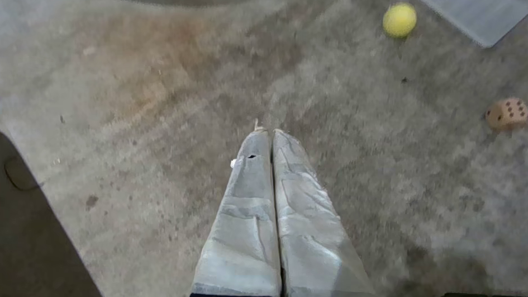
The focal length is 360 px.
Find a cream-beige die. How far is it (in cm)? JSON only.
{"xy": [506, 114], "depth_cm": 66.7}
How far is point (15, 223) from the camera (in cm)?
67.7
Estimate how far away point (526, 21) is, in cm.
78.3
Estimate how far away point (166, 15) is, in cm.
81.9
